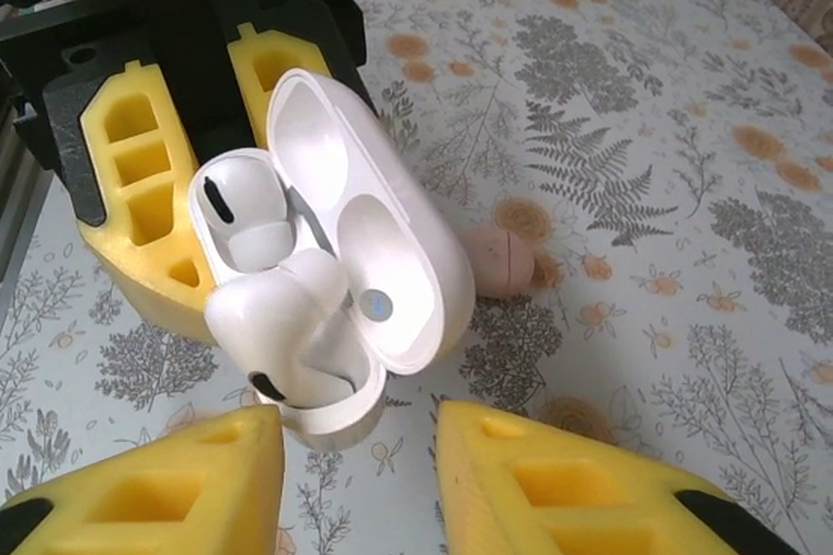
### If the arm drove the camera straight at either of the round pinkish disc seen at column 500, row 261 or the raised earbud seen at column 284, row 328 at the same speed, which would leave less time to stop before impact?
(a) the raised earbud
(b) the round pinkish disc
a

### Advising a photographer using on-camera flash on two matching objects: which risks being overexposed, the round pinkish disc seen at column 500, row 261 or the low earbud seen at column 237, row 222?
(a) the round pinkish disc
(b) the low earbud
b

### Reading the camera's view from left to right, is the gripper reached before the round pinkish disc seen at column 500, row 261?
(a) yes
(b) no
a

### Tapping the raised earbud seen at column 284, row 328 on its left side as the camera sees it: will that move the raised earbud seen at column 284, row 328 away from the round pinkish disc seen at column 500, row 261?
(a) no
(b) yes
a

